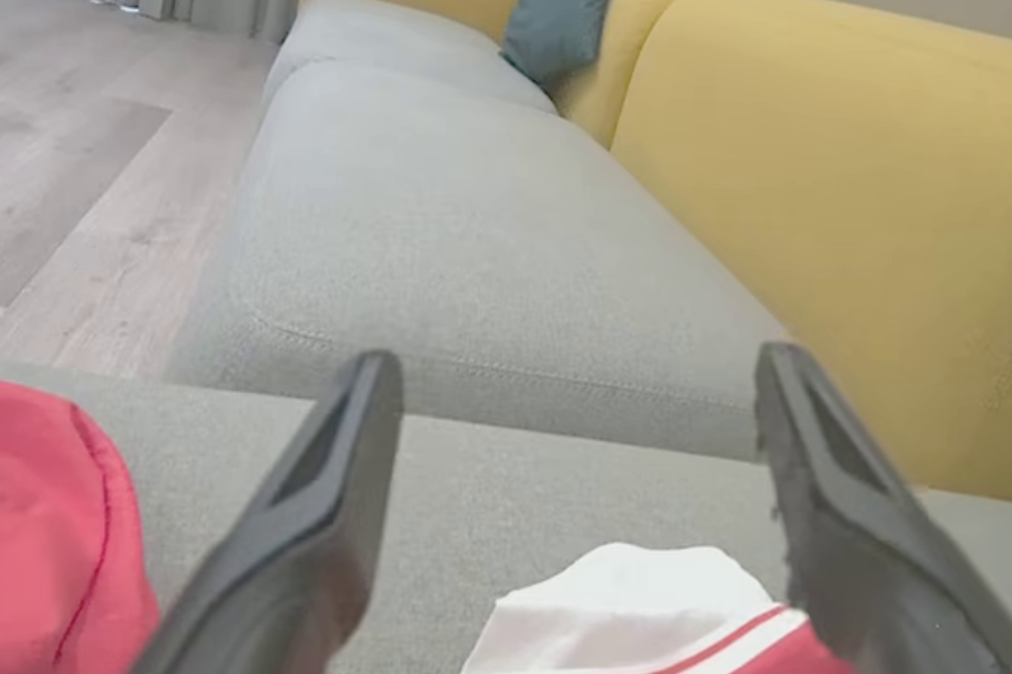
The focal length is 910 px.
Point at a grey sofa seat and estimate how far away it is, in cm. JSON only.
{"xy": [443, 235], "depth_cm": 79.9}
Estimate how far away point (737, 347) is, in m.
0.794
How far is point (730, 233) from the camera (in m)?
1.177
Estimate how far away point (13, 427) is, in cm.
32.1
